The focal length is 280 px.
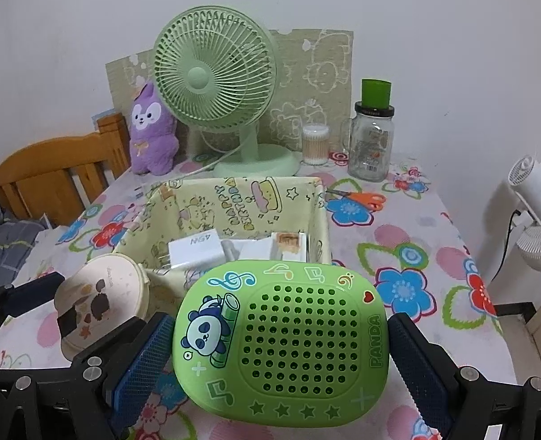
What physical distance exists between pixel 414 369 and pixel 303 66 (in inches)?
22.87

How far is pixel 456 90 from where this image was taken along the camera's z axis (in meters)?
0.471

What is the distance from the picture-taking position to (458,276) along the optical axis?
29.1cm

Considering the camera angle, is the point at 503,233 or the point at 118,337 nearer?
the point at 118,337

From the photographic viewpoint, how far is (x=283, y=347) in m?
0.100

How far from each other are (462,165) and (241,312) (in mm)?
704

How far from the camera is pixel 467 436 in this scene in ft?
0.119

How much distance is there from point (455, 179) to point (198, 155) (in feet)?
2.162

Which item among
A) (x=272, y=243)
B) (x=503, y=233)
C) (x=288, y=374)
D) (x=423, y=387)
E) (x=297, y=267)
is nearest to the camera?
(x=423, y=387)

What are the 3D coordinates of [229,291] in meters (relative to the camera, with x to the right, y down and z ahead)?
(-0.018, 0.031, 0.117)

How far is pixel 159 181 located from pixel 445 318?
1.806 ft

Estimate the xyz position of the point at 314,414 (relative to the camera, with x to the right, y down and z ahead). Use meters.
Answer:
(0.016, 0.071, 0.082)

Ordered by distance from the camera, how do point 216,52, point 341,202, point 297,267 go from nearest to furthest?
point 297,267
point 216,52
point 341,202

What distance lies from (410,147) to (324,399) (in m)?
0.631

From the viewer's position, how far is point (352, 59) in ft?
1.608

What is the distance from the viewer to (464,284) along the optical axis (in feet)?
0.915

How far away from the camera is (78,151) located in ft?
2.157

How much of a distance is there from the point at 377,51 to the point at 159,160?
52.3 centimetres

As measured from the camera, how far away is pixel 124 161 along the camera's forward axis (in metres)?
0.657

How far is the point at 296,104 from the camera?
0.570 m

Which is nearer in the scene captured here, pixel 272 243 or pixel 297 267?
pixel 297 267

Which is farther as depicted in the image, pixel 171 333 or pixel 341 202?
pixel 341 202

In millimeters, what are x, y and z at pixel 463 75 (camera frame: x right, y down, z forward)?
(428, -338, 445)
